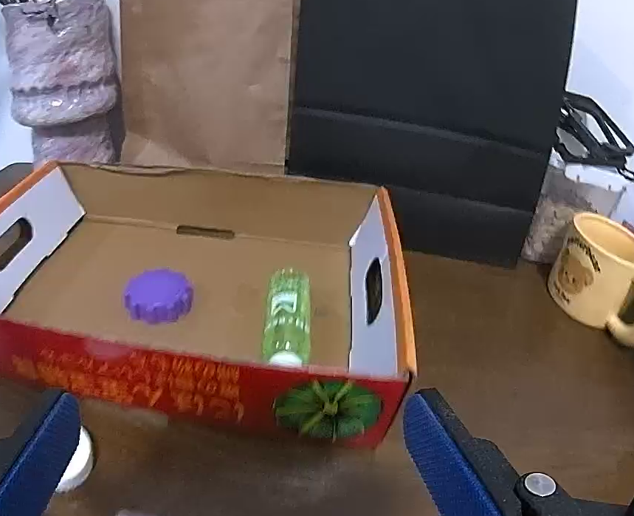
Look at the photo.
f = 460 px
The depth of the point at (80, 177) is 0.404 metres.
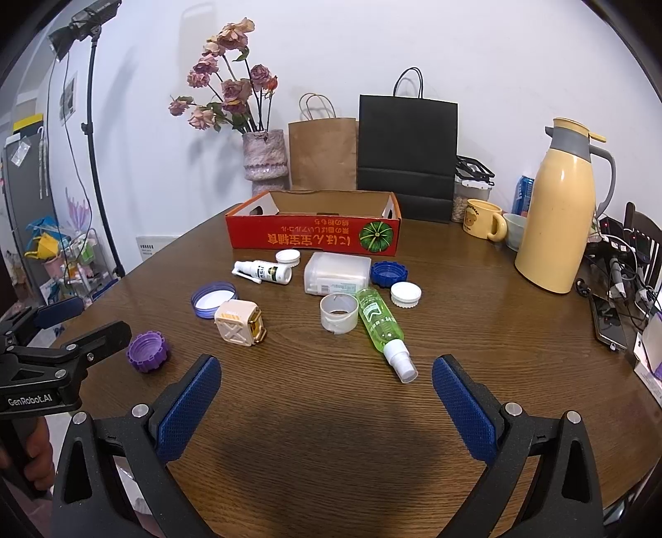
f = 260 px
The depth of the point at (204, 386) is 0.086 metres.
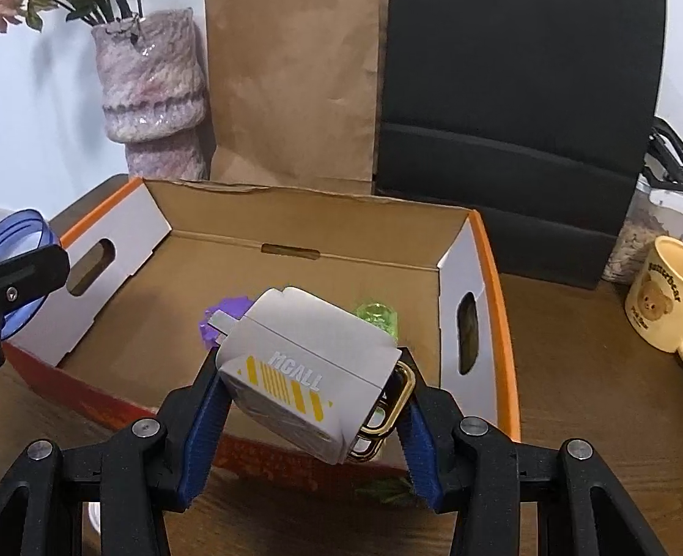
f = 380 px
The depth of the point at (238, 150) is 0.409 metres.
